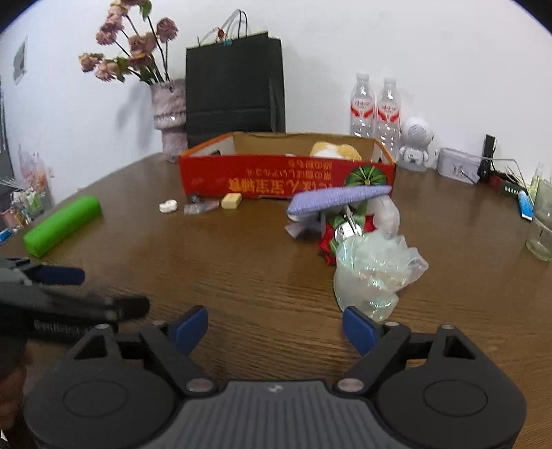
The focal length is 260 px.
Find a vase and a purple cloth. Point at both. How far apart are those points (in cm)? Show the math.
Vase: at (167, 95), depth: about 57.1 cm
Purple cloth: at (309, 201), depth: about 23.2 cm
Gap in the image plane: about 50.6 cm
Depth gap = 57.1 - 23.2 = 33.9 cm
Straight-line distance = sqrt(gap in the image plane^2 + depth gap^2) = sqrt(50.6^2 + 33.9^2) = 60.9 cm
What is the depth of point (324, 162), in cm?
31.5
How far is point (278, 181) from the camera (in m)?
0.348
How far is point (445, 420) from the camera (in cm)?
3.7
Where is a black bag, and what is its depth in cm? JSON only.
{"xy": [234, 85], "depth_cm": 52.1}
